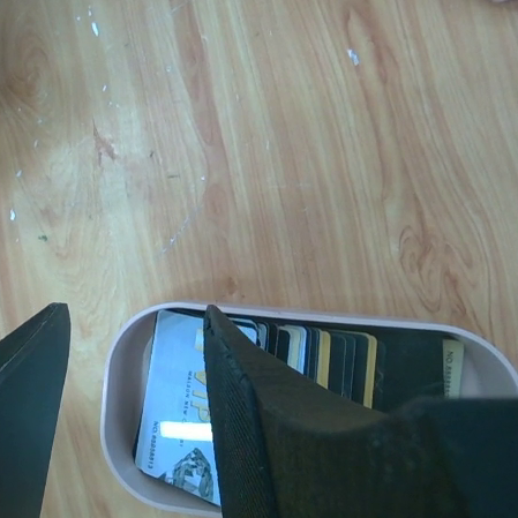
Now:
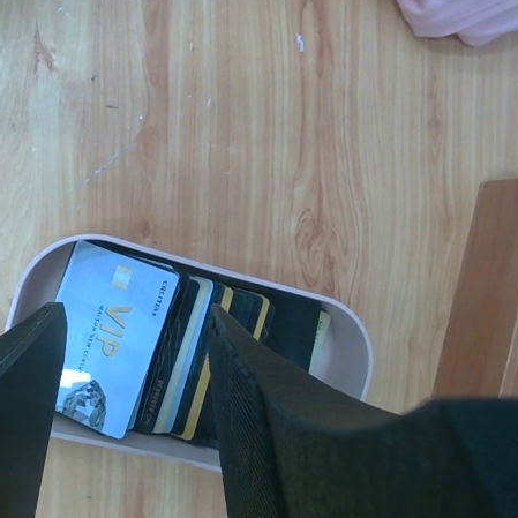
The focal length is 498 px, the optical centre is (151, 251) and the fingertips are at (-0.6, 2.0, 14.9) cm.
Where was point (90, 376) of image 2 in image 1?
[192, 444]
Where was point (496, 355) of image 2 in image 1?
out of view
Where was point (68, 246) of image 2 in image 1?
[148, 317]
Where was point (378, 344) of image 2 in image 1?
out of view
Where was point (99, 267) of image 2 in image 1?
[181, 333]
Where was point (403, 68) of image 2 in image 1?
[488, 42]
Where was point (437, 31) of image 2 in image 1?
out of view
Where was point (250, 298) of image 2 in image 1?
[352, 338]
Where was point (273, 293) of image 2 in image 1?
[377, 329]
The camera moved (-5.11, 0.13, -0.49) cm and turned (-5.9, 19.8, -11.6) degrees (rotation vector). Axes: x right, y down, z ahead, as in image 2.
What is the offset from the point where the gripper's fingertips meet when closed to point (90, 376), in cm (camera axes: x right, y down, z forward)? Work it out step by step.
Same point in image 1: (192, 444)
Lens distortion: small
With the camera's turn undone = (192, 444) rotated by (5.9, -19.8, 11.6) degrees = (-16, 381)
Parallax in x = -16 − 90 = -106 px
Pixels from centre = -16 − 151 = -167 px
Depth = (focal length × move right − pixels from centre × move ahead) ÷ parallax = (498 × (-5.11) − (-167) × (-0.49)) ÷ (-106) = (-2544.78 − 81.83) ÷ (-106) = -2626.61 ÷ (-106) = 24.8 cm
Right of the camera = (x − centre x) × depth ÷ focal length = (90 − 151) × 24.8 ÷ 498 = -3.0 cm
Down from the camera = (y − centre y) × depth ÷ focal length = (376 − 251) × 24.8 ÷ 498 = 6.2 cm
Offset = (right, down, depth) − fingertips = (-3.0, 6.2, 24.8) − (-0.6, 2.0, 14.9) = (-2.4, 4.2, 9.9) cm
Between the fingers? no
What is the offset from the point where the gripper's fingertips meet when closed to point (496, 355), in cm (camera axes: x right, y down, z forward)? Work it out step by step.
Same point in image 1: out of view, so can't triangulate
Depth by eye ≈ 27.5 cm
Right of the camera ≈ 19.3 cm
Down from the camera ≈ 5.9 cm
Offset = (right, down, depth) − fingertips = (19.3, 5.9, 27.5) − (-0.6, 2.0, 14.9) = (19.9, 3.9, 12.6) cm
Between the fingers? no
